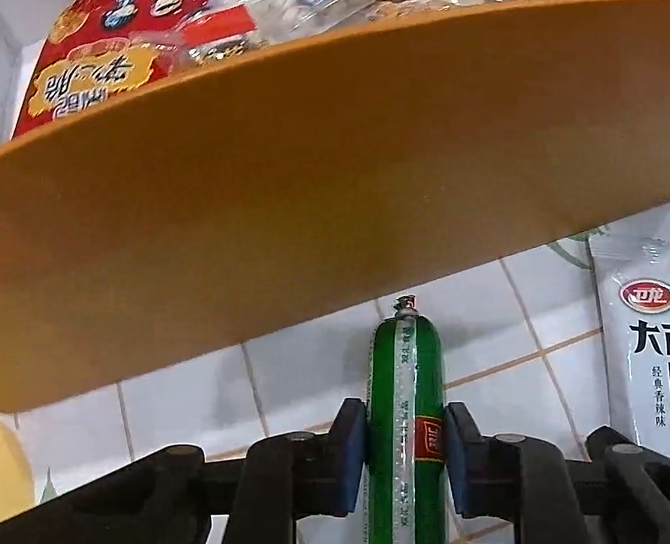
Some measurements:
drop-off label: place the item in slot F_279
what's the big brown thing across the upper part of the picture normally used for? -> holding or storing items
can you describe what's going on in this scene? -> a black two-fingered gripper is holding a green wrapped tube over a white tiled surface. a large orange-brown box with colorful packets inside stretches across the top, and a pale packet with chinese writing lies on the right.
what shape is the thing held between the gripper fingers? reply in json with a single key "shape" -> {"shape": "cylinder"}
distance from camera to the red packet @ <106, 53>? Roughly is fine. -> 207mm
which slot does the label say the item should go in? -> slot F_279
